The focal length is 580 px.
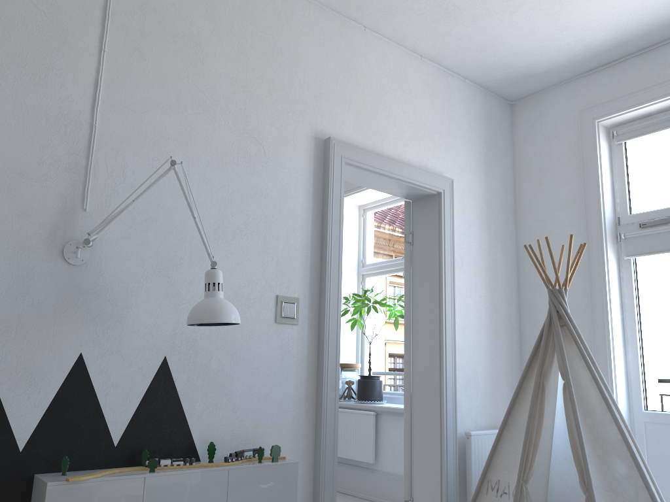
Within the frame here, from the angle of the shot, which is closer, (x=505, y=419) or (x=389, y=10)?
(x=505, y=419)

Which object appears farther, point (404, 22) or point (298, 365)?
point (404, 22)

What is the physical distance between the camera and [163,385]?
2.28 meters

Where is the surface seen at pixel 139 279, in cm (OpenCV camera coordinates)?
(-77, 9, 228)

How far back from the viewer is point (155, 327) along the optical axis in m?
2.29

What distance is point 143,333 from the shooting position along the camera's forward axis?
2.26 meters

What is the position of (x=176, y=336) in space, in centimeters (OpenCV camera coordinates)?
(-64, 33, 234)

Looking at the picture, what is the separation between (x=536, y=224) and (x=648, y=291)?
0.80 meters

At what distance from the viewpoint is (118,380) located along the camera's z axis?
2.18 meters

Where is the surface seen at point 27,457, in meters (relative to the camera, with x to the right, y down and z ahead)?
(-1.04, 0.68, 1.96)

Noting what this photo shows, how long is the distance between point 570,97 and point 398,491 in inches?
121

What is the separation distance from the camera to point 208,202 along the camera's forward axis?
8.26 feet

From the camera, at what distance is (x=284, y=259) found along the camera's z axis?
8.95 ft

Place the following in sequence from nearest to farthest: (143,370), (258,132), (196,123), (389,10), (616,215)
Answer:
(143,370) < (196,123) < (258,132) < (389,10) < (616,215)

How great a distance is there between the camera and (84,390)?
2.10 metres

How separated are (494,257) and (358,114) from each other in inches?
52.9

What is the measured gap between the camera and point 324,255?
112 inches

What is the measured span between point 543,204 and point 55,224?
9.68 ft

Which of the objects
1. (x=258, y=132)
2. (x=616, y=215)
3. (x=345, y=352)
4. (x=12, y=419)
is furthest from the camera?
(x=345, y=352)

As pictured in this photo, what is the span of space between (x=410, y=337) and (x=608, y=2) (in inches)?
82.9

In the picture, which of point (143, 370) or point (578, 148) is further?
point (578, 148)

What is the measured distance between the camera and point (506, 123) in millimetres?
4074

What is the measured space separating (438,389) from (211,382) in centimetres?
139
